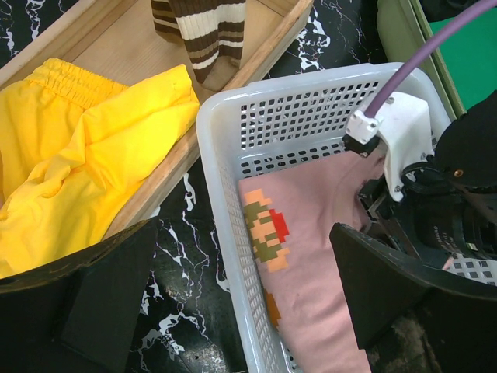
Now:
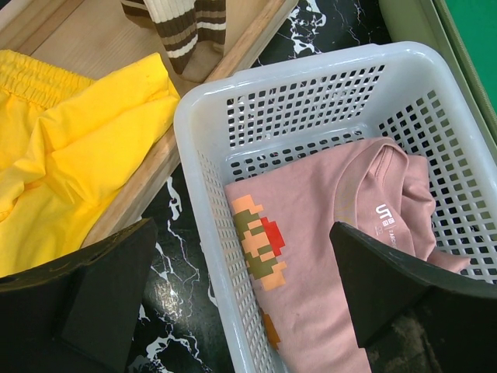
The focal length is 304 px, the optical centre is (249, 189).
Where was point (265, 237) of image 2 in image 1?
[272, 226]
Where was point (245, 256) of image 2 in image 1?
[253, 242]
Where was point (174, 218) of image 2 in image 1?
[188, 209]
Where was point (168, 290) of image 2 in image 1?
[181, 272]
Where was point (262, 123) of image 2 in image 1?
[270, 128]
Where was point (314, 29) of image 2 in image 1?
[319, 49]
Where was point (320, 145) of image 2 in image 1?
[321, 151]
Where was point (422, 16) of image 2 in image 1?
[412, 42]
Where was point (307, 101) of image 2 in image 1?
[310, 110]
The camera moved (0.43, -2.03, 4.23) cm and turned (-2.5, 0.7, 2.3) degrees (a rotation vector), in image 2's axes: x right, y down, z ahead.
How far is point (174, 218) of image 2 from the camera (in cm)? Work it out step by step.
In image 1: (188, 209)
Lens distortion: small
With the camera's turn undone = (188, 209) rotated by (2.5, -0.7, -2.3) degrees = (185, 198)
Shift in y = 198 - 218 = -20 px
Pixels from centre = 198 - 189 = 9 px
Depth = (focal length × move down - pixels from centre × move ahead) / shift = (304 × (-2.03) - 9 × 4.23) / (-20) = (-617.12 - 38.07) / (-20) = -655.19 / (-20) = 32.8 cm
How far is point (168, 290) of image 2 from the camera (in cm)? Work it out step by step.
In image 1: (181, 272)
Lens distortion: small
With the camera's turn undone = (181, 272) rotated by (2.5, -0.7, -2.3) degrees = (181, 261)
Shift in y = 261 - 290 = -29 px
Pixels from centre = 261 - 189 = 72 px
Depth = (focal length × move down - pixels from centre × move ahead) / shift = (304 × (-2.03) - 72 × 4.23) / (-29) = (-617.12 - 304.56) / (-29) = -921.68 / (-29) = 31.8 cm
